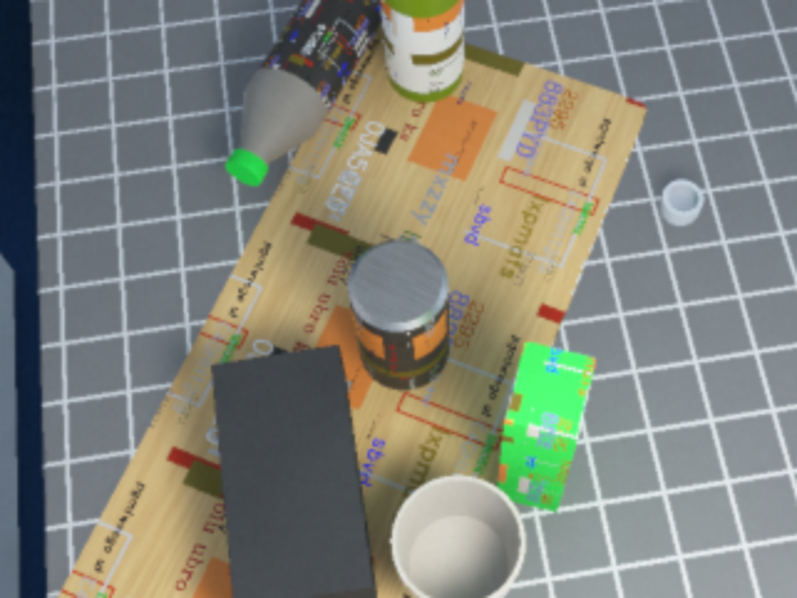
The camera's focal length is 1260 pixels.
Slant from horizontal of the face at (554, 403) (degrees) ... 0
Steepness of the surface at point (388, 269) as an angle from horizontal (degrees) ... 0
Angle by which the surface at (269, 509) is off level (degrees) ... 0
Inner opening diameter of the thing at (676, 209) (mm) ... 24
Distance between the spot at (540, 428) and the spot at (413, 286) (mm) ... 145
